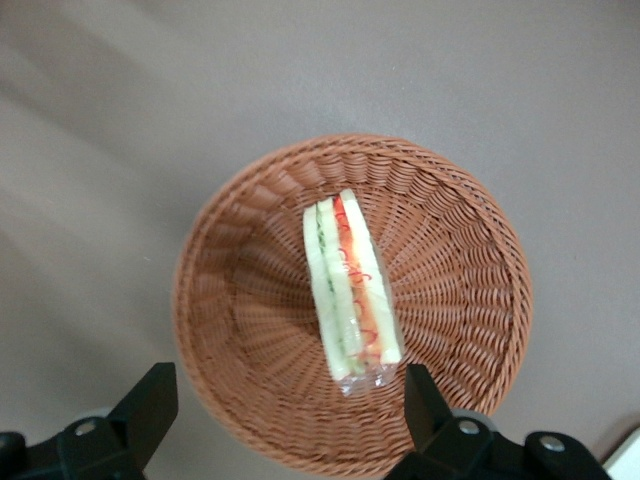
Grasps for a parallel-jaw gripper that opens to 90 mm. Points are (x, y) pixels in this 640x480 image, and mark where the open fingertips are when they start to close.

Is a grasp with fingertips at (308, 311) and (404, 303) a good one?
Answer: Yes

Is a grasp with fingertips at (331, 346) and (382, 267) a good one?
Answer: No

